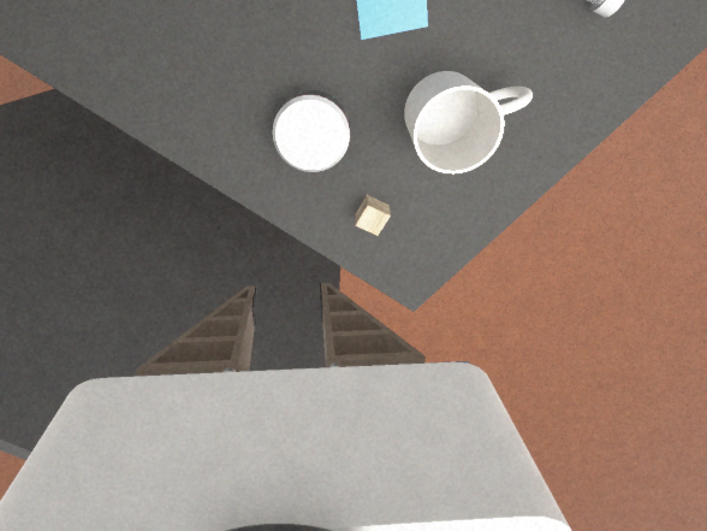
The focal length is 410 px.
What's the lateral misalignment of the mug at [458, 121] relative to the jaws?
Right 18.2 centimeters.

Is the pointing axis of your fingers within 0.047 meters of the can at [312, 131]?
Yes.

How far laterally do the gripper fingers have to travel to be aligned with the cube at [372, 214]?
Right 8.9 centimeters.

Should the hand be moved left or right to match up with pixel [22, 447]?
Left.

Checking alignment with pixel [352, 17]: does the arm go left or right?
Right.

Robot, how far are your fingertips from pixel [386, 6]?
34.1 centimeters.

